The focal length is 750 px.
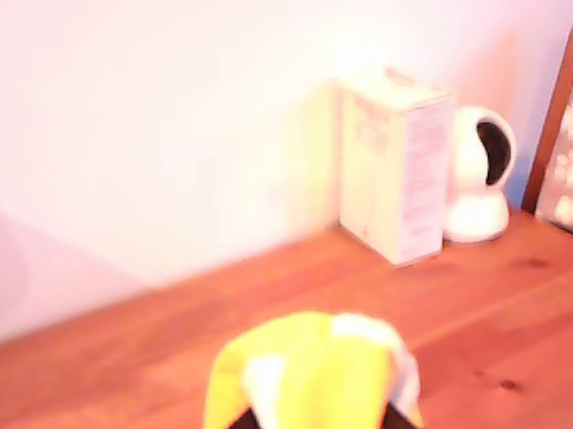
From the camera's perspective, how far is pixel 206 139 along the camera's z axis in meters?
0.600

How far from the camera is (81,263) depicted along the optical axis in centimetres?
59.1

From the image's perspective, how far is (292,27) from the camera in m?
0.596

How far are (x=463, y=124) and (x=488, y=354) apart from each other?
191mm

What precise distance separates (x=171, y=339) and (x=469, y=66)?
37.3 centimetres

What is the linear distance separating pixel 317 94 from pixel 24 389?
325mm

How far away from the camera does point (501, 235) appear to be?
701 mm

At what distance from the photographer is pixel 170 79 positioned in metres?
0.562

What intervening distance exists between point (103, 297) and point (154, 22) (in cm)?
22.4

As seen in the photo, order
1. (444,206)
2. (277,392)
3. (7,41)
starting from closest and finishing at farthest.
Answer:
(277,392), (7,41), (444,206)

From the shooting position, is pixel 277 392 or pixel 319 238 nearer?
pixel 277 392

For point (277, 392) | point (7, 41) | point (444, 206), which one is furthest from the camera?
point (444, 206)

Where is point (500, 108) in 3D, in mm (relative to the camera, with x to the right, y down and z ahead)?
(212, -106, 758)

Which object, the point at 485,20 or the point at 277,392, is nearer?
the point at 277,392

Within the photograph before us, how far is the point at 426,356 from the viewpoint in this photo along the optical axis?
0.552 meters

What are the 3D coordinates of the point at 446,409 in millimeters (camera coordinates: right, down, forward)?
(108, 131, 504)

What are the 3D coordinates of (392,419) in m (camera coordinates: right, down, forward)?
(0.016, 0.031, 0.112)

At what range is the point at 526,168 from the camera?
765 millimetres

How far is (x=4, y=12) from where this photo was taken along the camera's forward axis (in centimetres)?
48.4

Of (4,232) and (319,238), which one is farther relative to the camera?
(319,238)

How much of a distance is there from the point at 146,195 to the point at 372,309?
20.2cm

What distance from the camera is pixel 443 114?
59.2 cm

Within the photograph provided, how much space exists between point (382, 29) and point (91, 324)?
1.122ft
